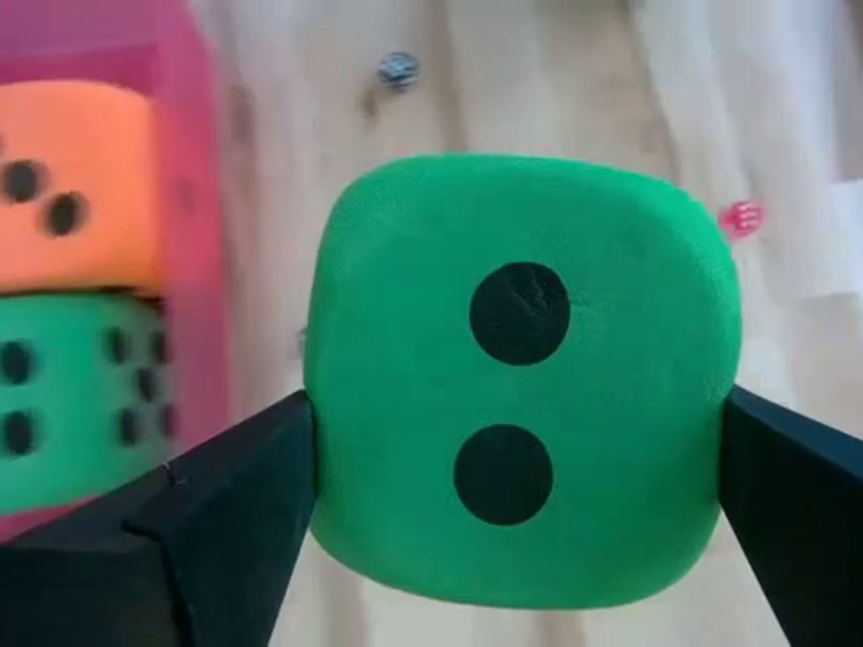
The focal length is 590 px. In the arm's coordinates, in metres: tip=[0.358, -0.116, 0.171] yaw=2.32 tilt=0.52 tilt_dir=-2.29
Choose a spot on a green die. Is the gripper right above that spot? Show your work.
Green die: pixel (518, 367)
Spot straight below the gripper: (525, 420)
Error right in the image ≈ -0.001 m
Error up in the image ≈ 0.009 m
Image right, in the arm's axes = (cos(yaw), sin(yaw)) = (cos(2.32), sin(2.32)) = (-0.681, 0.732)
Image up, in the arm's axes = (-sin(yaw), cos(yaw)) = (-0.732, -0.681)
Move = error right × image right + error up × image up = -0.001 × (-0.681, 0.732) + 0.009 × (-0.732, -0.681) = (-0.006, -0.007) m
Target = tip + move = (0.358, -0.116) + (-0.006, -0.007) = (0.352, -0.123) m
Length of the move = √((-0.006)² + (-0.007)²) = 0.009 m
Lined up (within 0.02 m)? 0.009 < 0.02, so yes
